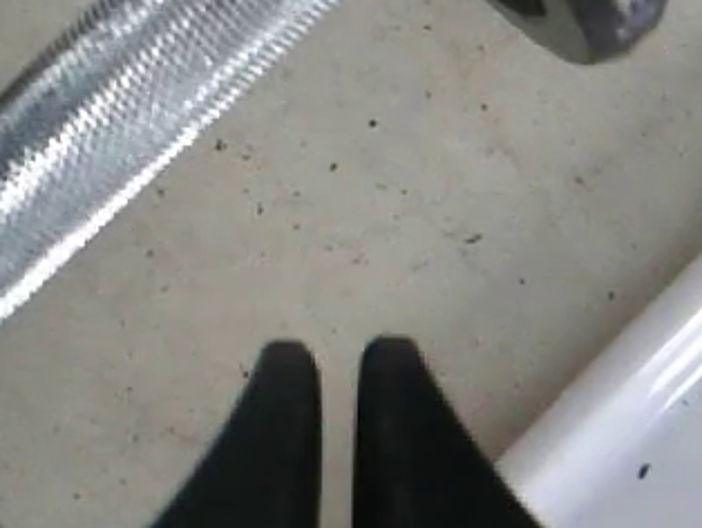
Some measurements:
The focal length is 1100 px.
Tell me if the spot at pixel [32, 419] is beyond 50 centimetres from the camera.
No.
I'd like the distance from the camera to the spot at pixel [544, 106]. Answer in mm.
About 208 millimetres.
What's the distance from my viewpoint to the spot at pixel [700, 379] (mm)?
About 213 millimetres.
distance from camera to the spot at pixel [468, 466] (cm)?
About 9.2 centimetres.
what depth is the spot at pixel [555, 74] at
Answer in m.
About 0.207 metres.
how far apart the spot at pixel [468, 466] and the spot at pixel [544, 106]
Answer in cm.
About 12.7 centimetres.
